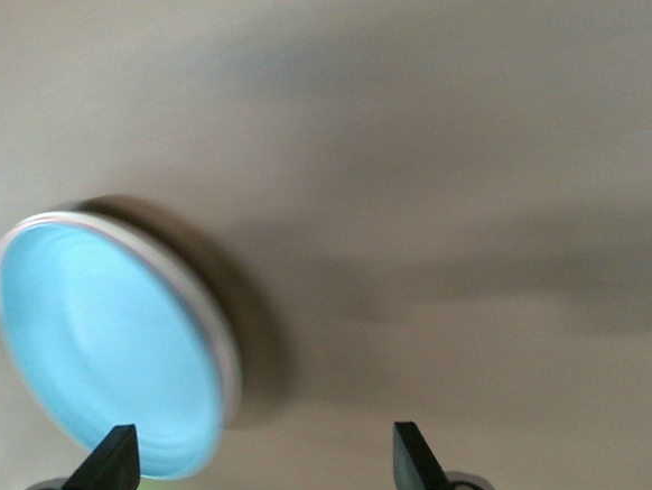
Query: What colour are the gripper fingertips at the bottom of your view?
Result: Black.
Query: How far must the arm move sideways so the gripper is aligned with the blue plate at (102,349), in inches?
Result: 5.3 inches left
Query: Tell me the along-axis distance from the gripper's tips to the blue plate at (102,349). (in inches)
Result: 6.4 inches
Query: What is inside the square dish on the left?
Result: The dish is round, not square, and it looks empty.
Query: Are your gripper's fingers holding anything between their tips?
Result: No, there's nothing between them.
